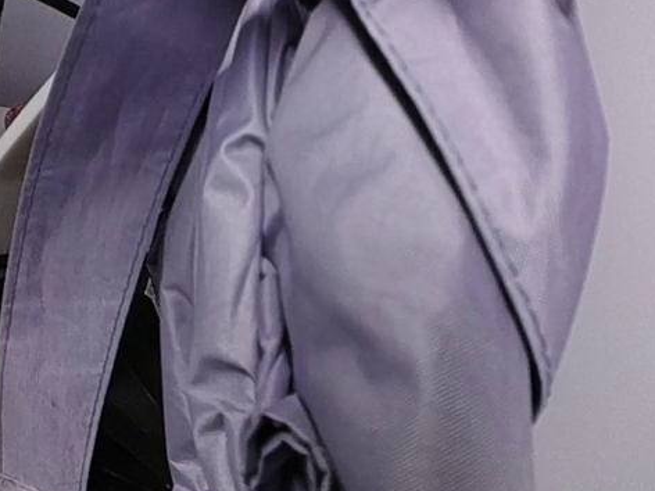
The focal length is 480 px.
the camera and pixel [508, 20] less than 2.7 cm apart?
no
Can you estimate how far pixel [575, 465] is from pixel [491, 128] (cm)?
around 58.1 cm
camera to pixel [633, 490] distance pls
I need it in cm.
around 43.1 cm
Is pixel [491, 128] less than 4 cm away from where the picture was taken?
no
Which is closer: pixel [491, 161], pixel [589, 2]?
pixel [491, 161]
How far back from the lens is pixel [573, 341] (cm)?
around 50.6 cm
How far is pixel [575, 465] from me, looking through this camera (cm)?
around 48.6 cm
